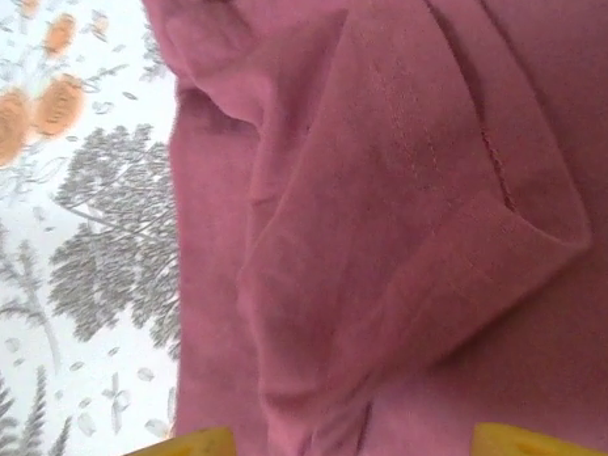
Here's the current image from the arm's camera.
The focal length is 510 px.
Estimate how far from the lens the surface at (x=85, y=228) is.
22.5 centimeters
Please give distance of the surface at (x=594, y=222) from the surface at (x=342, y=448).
8.4 centimeters
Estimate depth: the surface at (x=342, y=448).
12.9 centimeters
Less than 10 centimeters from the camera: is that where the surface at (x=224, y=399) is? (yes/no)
no
